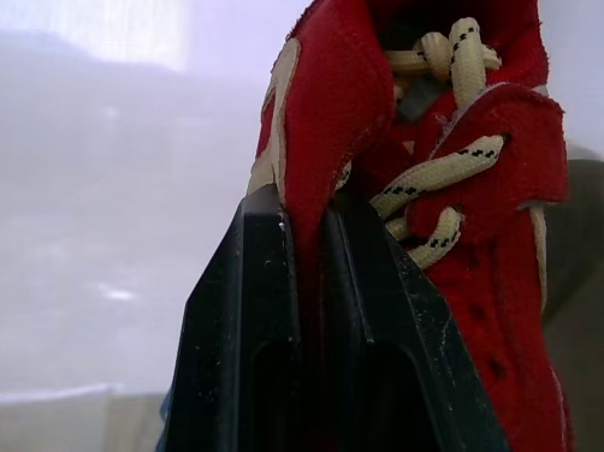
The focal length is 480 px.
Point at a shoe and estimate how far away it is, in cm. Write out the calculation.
Location: (438, 126)
Edge pixels: (251, 174), (564, 168)
Span in the image = √((564 - 251)² + (174 - 168)²) = 313 px
True span ≈ 5.9 cm
Depth = focal length × true span / span in the image = 480 × 5.9 / 313 = 9.0 cm
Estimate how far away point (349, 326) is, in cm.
6.2
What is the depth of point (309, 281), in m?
0.077
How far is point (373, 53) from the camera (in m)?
0.085
